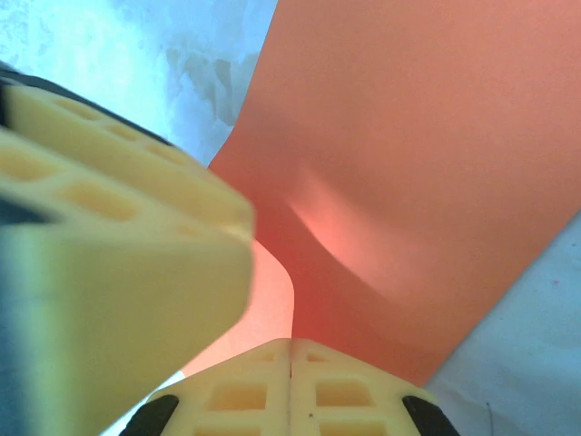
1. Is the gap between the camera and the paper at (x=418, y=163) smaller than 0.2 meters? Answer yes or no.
yes
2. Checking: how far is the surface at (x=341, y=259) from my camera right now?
~0.100 meters
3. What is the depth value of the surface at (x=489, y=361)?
~0.077 meters
